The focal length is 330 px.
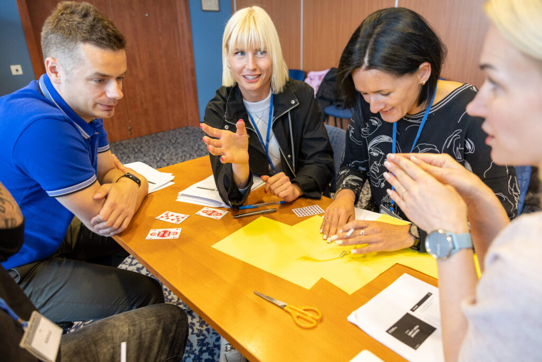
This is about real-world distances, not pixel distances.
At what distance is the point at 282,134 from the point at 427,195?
113 cm

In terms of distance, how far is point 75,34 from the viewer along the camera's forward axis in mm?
1231

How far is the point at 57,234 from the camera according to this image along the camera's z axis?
1.32 meters

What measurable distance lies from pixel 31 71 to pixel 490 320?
4956 mm

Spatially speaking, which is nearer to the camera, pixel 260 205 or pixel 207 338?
pixel 260 205

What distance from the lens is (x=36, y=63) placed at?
156 inches

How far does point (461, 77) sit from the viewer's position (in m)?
3.47

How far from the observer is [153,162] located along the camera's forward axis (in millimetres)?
4176

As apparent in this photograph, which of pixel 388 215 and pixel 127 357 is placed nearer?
pixel 127 357

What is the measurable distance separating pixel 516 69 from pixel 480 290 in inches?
15.5

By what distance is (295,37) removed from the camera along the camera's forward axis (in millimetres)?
4930

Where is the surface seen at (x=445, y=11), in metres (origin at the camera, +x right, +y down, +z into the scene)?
(1.78, -1.72, 3.34)

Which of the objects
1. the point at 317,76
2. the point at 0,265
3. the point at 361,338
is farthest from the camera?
the point at 317,76

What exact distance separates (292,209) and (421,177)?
2.31 ft

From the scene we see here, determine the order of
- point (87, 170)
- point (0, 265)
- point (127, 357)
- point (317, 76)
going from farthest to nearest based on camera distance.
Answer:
point (317, 76)
point (87, 170)
point (127, 357)
point (0, 265)

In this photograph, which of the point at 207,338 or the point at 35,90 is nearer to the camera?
the point at 35,90

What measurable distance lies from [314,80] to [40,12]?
139 inches

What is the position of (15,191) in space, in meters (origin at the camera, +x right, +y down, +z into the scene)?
(-0.95, 0.04, 1.22)

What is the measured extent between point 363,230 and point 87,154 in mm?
1042

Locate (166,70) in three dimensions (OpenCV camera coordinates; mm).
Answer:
(-1675, -1782, 5297)

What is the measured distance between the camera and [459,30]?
10.9 feet

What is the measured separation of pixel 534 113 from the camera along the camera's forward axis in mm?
584

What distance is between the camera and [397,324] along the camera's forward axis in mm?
794
